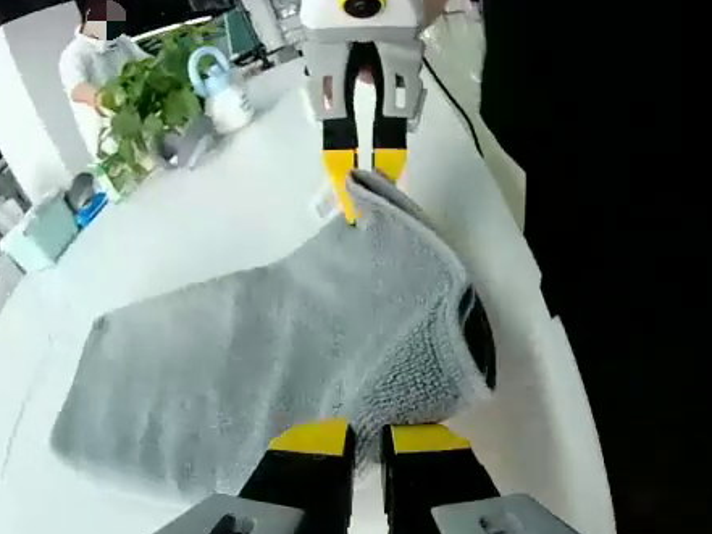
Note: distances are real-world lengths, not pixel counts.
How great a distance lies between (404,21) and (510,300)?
16.9cm

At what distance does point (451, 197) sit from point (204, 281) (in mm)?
231

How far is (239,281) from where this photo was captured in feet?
0.829

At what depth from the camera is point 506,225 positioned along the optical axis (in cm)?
23.3

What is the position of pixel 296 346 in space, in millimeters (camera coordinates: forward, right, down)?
(201, -36, 47)

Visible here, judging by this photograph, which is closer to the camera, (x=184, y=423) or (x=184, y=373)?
(x=184, y=423)

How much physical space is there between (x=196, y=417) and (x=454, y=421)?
6.00 inches

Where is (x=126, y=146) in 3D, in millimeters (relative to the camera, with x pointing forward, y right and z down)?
(593, -507, -259)

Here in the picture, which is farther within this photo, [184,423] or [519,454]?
[184,423]

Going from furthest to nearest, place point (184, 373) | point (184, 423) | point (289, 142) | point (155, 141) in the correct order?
point (155, 141) > point (289, 142) > point (184, 373) > point (184, 423)

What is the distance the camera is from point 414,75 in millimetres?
195

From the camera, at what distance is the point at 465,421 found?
0.148m

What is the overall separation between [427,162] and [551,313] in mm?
208

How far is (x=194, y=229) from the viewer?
382mm

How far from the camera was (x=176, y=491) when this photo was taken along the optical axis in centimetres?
14.9

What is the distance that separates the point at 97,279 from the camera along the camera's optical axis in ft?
1.302

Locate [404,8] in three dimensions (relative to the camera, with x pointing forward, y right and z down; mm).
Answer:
(136, 22, -131)

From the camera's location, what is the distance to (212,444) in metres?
0.168

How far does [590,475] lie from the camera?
10.5cm

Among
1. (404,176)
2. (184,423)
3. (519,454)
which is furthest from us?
(404,176)

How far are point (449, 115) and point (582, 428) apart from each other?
0.394 m

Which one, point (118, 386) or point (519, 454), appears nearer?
point (519, 454)

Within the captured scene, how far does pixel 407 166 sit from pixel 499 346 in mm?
218
